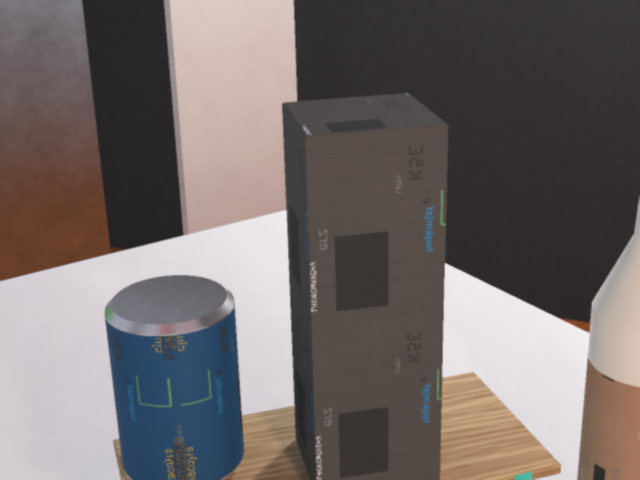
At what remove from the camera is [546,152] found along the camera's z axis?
2.732 metres

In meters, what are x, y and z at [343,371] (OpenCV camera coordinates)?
(0.013, 0.071, 0.536)

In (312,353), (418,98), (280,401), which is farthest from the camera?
(418,98)

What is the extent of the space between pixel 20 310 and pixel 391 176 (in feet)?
2.321

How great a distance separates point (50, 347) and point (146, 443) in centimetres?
48.3

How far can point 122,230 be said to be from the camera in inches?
135.76

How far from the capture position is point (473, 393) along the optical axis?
2.204ft

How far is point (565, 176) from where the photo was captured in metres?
2.734

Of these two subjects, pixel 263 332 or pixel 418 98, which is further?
pixel 418 98

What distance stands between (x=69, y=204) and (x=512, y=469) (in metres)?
1.780

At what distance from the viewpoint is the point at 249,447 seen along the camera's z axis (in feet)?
2.030

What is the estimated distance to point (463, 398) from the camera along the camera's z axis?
0.666 m

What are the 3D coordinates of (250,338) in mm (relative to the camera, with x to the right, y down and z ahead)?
(-72, 101, 1019)

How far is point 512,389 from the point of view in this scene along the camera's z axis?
91.2 centimetres

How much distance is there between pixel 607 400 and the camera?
25.10 inches

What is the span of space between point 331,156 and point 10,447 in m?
0.496

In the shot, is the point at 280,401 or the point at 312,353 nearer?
the point at 312,353
